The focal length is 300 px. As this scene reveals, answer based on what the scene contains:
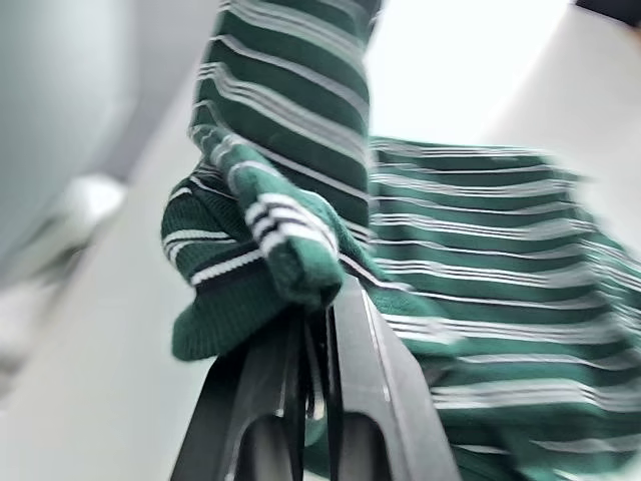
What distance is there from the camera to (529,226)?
229 mm

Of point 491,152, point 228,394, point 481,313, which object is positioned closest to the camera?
point 228,394

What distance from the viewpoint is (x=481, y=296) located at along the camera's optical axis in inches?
7.46

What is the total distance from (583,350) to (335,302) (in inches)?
7.56

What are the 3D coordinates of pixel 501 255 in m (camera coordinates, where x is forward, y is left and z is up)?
(0.212, -0.127, 0.003)

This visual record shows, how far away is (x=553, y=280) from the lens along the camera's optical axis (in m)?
0.203

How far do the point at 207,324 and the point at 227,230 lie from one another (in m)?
0.029

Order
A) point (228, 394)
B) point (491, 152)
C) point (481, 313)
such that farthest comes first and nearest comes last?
point (491, 152), point (481, 313), point (228, 394)

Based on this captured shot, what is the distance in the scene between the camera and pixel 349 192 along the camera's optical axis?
0.115m

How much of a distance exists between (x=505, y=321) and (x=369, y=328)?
161 mm

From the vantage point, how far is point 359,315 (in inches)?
2.55

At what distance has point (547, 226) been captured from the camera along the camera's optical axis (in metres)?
0.229

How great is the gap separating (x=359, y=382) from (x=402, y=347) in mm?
12

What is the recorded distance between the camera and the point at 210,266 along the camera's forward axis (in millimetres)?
66

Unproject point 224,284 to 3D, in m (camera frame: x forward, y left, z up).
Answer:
(0.064, 0.020, -0.005)

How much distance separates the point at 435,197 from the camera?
0.763 ft

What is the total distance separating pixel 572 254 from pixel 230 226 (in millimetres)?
241

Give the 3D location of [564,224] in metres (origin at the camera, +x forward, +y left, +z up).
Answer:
(0.228, -0.184, 0.025)

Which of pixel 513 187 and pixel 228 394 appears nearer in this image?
pixel 228 394

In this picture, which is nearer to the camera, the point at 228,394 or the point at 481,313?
the point at 228,394

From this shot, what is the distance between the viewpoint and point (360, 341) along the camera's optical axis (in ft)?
0.199

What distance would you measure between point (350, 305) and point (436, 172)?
0.699 ft

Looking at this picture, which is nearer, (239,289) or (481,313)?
(239,289)
